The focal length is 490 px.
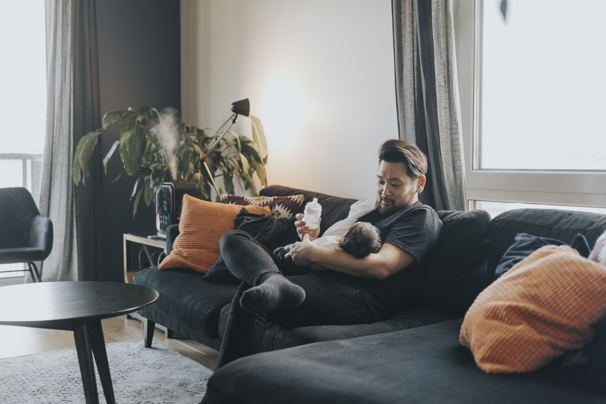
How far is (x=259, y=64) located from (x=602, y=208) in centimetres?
253

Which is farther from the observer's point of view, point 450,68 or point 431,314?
point 450,68

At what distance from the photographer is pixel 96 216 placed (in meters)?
3.98

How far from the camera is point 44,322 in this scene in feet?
5.03

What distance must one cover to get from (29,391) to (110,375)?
0.31m

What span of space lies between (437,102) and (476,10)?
1.61 feet

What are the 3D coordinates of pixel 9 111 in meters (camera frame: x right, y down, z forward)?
(-2.34, -0.72, 3.90)

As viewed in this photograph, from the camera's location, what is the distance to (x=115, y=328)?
9.73 ft

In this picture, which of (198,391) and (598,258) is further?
(198,391)

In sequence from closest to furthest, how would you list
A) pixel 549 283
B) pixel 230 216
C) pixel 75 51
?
1. pixel 549 283
2. pixel 230 216
3. pixel 75 51

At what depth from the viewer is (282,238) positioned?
215 centimetres

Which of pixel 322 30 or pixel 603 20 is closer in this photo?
pixel 603 20

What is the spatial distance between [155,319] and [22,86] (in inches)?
105

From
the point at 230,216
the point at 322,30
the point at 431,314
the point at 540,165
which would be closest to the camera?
the point at 431,314

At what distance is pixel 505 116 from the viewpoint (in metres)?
2.28

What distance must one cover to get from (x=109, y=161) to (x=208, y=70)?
114 cm

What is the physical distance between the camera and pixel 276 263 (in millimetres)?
1875

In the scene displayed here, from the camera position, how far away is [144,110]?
337cm

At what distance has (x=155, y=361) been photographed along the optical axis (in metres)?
2.36

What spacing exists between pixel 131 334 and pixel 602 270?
8.19 feet

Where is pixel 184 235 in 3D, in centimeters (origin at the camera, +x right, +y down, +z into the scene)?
(-61, 17, 252)

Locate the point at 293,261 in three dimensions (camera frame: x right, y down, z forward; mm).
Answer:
(-37, 228, 1857)

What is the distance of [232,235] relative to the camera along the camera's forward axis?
1823mm
